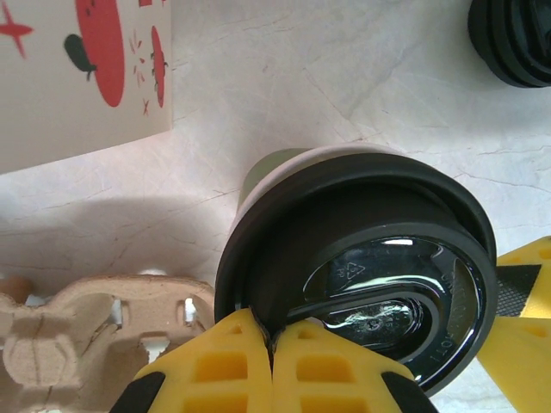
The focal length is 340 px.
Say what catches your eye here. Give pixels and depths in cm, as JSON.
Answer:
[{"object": "round black plastic lid", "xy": [344, 224], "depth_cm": 7.9}]

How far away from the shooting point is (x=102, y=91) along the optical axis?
0.092 m

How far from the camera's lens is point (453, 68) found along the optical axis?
0.217 metres

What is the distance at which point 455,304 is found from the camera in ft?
0.317

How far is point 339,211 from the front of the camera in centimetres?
8.3

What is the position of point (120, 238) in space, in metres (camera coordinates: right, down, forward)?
(-0.098, 0.020, 0.219)

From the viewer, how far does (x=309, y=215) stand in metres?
0.085

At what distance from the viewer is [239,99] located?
0.205 metres

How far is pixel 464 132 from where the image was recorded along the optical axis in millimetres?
230

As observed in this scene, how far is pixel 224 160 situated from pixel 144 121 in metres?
0.079

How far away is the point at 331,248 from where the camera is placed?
7.7 centimetres

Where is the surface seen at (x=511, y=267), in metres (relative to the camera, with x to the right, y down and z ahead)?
(0.091, 0.023, 0.127)

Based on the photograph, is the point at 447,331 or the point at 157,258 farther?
the point at 157,258

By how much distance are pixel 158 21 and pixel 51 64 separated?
11.7 centimetres

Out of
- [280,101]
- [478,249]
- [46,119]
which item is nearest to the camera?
[46,119]

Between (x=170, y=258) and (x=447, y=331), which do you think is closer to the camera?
(x=447, y=331)

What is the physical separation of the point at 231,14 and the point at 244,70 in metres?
0.031
